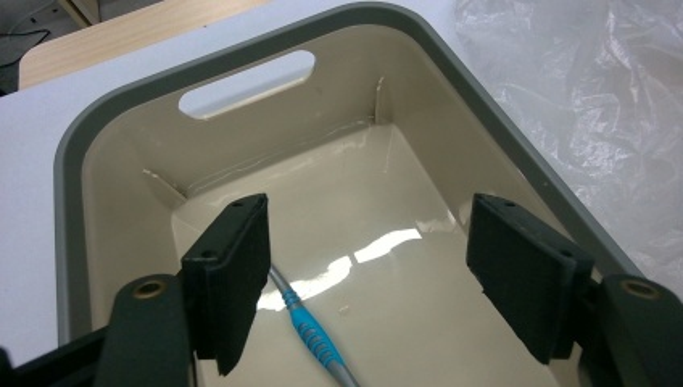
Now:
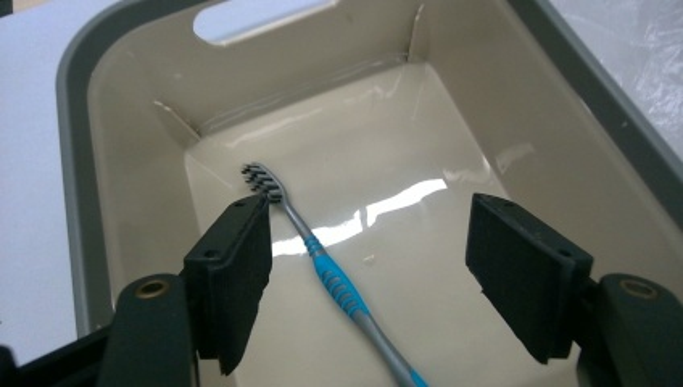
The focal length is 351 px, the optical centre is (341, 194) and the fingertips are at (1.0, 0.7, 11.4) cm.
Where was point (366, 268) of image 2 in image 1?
[341, 318]
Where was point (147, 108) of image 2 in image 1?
[136, 177]
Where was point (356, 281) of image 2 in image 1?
[330, 332]
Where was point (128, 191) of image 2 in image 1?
[114, 254]
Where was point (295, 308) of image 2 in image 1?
[273, 362]
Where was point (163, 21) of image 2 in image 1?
[153, 103]
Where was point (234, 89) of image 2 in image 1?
[217, 155]
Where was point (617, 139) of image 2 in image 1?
[543, 195]
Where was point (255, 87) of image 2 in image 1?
[236, 152]
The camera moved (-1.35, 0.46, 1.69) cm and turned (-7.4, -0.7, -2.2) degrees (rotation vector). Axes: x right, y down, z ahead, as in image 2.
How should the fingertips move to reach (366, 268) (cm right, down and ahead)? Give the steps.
In image 1: (341, 318)
Lens distortion: small
Corrected for the turn = (341, 318) rotated by (7.4, 0.7, 2.2) degrees = (341, 269)
Parallax in x = 341 - 366 = -25 px
Pixels from centre = 341 - 341 = 0 px
Depth = (focal length · move right - pixels from centre · move ahead) / parallax = (351 · (-1.35) - 0 · 1.69) / (-25) = (-473.85 - 0) / (-25) = -473.85 / (-25) = 19.0 cm
Right of the camera = (x - centre x) · depth / focal length = (366 - 341) · 19.0 / 351 = 1.4 cm
Down from the camera = (y - centre y) · depth / focal length = (268 - 194) · 19.0 / 351 = 4.0 cm
Offset = (right, down, depth) - fingertips = (1.4, 4.0, 19.0) - (1.0, 0.7, 11.4) = (0.4, 3.3, 7.6) cm
If I closed now, would that point be between the fingertips? no
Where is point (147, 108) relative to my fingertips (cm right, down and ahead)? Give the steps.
In image 1: (136, 177)
Lens distortion: small, but the parallax is too slight for a reliable depth
Depth ≈ 18.7 cm
Right of the camera = (x - centre x) · depth / focal length = (147 - 341) · 18.7 / 351 = -10.3 cm
Down from the camera = (y - centre y) · depth / focal length = (108 - 194) · 18.7 / 351 = -4.6 cm
Offset = (right, down, depth) - fingertips = (-10.3, -4.6, 18.7) - (1.0, 0.7, 11.4) = (-11.3, -5.3, 7.3) cm
If I closed now, would that point be between the fingertips? no
